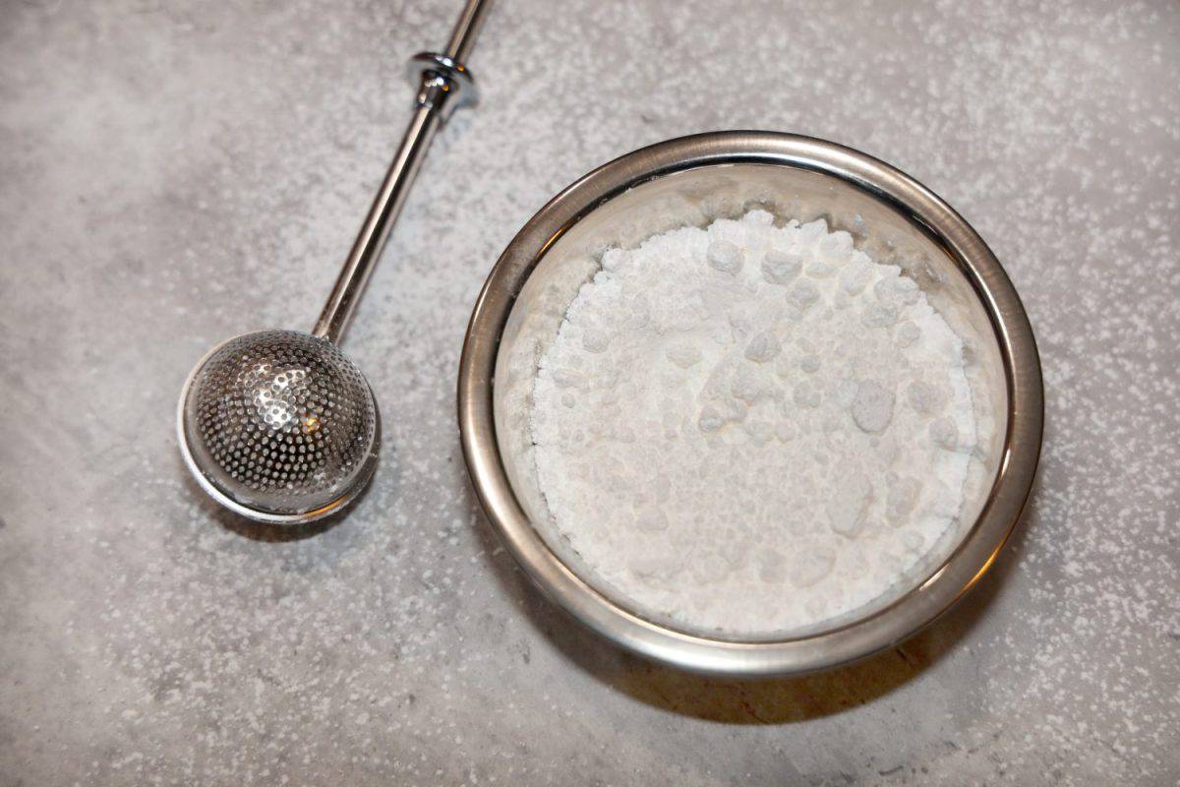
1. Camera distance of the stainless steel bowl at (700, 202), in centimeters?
~40.2 centimeters
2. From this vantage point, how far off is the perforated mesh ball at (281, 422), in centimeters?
~39.1 centimeters
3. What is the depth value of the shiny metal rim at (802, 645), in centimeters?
~35.5 centimeters
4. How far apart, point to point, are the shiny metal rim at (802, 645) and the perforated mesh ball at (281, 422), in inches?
~5.4 inches
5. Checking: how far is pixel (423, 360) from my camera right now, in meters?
~0.431 meters
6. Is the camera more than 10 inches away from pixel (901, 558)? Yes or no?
yes
